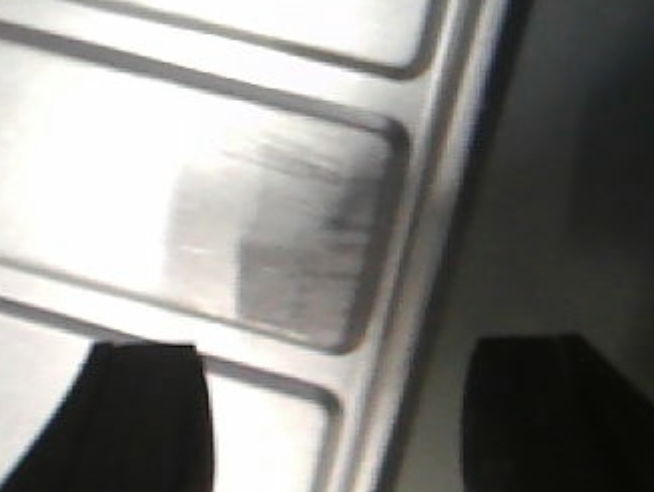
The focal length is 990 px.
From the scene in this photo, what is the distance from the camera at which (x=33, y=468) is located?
0.088 metres

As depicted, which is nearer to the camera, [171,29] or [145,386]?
[145,386]

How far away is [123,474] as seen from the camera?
87 millimetres

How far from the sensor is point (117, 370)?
0.330 ft

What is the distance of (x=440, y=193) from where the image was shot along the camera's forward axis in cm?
14.2

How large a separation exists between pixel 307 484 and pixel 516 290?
46mm

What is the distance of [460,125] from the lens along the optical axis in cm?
13.9

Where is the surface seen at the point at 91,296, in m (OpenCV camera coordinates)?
(-0.037, 0.008, 0.159)

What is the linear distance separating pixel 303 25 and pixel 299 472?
0.070m

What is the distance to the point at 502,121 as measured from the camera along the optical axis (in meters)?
0.140

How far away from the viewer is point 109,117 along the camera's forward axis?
150 millimetres

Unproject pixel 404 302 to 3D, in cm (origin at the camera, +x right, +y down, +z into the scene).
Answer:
(1.1, 0.8, 14.8)

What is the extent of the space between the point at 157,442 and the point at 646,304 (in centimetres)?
8.0

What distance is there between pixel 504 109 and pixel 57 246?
0.073 metres

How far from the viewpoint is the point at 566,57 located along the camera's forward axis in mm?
135

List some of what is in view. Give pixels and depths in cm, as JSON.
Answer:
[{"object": "silver tray", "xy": [41, 89], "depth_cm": 15.1}]
